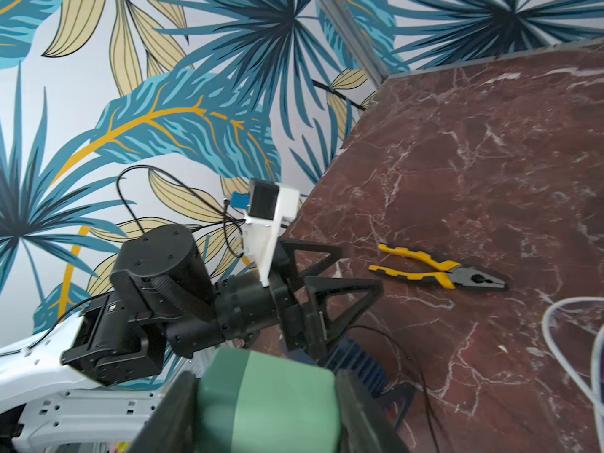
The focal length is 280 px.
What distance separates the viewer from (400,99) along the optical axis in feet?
2.20

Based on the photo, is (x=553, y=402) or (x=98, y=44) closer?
(x=553, y=402)

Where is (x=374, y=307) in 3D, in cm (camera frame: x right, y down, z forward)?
(10.9, 11.8, 46.4)

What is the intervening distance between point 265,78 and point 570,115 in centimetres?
52.3

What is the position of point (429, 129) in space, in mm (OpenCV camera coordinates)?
(235, -172, 573)

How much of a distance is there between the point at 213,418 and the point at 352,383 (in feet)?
0.14

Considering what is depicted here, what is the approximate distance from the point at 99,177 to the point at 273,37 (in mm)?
469

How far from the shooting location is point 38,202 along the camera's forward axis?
0.48m

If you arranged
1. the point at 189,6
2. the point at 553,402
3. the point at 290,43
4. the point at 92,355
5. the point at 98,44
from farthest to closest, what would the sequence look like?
the point at 290,43, the point at 189,6, the point at 98,44, the point at 553,402, the point at 92,355

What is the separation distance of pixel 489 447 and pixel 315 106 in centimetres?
66.7

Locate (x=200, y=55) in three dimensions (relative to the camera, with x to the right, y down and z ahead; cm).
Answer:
(-21.1, -33.0, 56.1)

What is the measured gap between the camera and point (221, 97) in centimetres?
60.5

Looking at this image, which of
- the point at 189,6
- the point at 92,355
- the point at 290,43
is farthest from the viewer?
the point at 290,43

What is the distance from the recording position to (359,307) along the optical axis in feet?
0.90

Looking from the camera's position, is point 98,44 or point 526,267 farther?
point 98,44

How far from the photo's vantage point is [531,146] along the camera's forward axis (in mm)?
435

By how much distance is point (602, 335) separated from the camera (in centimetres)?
30.6

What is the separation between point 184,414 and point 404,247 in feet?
1.42

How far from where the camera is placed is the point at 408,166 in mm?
562

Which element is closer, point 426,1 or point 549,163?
point 549,163

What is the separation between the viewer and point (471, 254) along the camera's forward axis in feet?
1.36

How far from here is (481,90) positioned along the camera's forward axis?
0.54 m

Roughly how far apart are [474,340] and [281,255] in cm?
25.1
